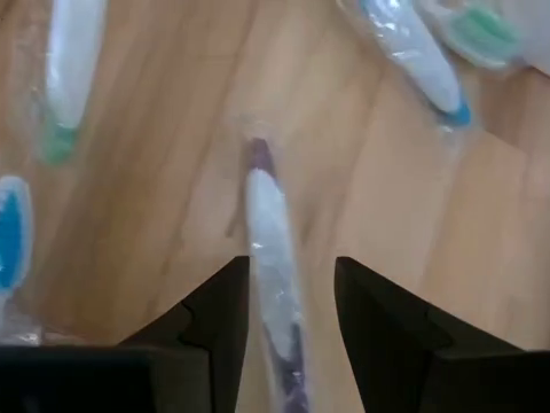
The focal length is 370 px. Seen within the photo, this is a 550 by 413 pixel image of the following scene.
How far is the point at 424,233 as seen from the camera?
0.148 m

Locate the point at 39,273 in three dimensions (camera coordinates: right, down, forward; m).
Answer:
(-0.067, 0.019, 0.102)

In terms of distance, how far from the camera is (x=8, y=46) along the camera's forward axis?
0.101 metres

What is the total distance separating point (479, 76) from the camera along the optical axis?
6.32 inches

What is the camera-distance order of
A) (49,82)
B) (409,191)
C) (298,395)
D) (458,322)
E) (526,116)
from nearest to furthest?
(458,322), (49,82), (298,395), (409,191), (526,116)

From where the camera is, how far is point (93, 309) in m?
0.107

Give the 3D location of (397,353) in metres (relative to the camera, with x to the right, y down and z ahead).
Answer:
(0.022, 0.027, 0.069)

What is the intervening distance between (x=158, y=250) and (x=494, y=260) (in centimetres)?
13.7

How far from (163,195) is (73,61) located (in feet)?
0.152

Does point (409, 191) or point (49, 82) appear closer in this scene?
point (49, 82)

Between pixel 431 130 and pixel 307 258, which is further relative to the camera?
pixel 431 130

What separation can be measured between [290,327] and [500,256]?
100 mm

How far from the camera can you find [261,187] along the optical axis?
12.5cm

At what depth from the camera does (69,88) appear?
0.104m

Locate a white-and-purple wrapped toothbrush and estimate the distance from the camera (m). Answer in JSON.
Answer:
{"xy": [268, 231], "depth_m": 0.123}

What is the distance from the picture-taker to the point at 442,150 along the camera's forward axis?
153 mm

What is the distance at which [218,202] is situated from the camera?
121 mm

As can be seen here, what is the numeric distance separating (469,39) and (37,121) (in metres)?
0.162
